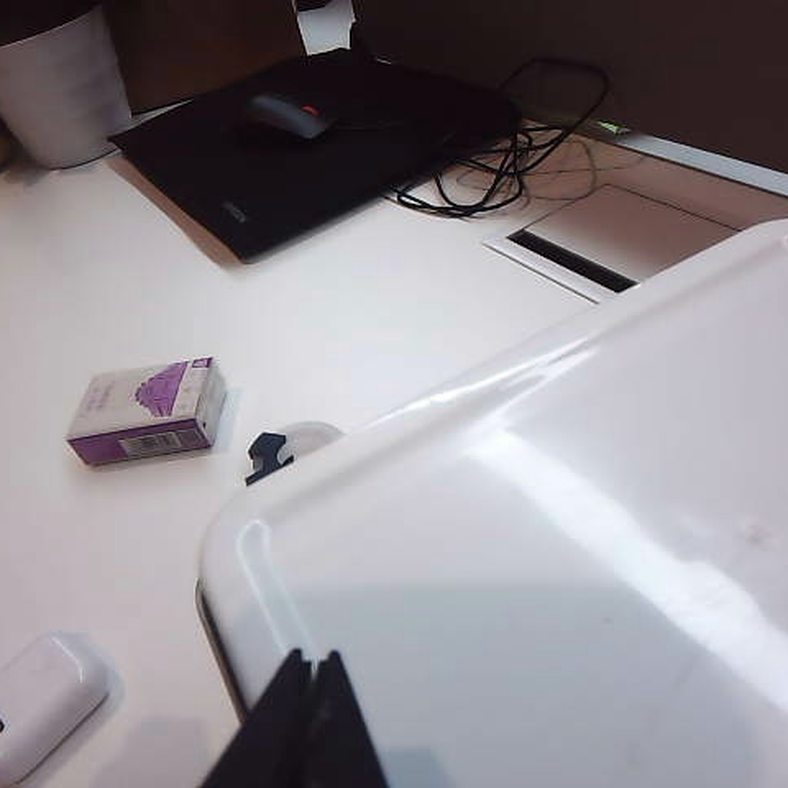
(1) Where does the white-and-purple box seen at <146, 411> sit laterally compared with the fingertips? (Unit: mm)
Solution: 128 to the left
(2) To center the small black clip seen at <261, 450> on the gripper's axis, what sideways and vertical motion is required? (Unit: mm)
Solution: 60 to the left; 141 down
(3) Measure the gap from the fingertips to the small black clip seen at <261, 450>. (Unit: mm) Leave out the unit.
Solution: 287
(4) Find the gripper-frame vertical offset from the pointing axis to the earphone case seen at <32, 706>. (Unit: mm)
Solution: 174 down
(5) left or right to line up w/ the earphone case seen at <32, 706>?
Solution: left
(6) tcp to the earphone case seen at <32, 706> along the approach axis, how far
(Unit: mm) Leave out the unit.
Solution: 118
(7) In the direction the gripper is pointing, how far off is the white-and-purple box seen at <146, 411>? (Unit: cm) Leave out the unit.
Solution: 27.8
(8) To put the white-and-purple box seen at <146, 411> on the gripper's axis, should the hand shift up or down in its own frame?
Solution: down
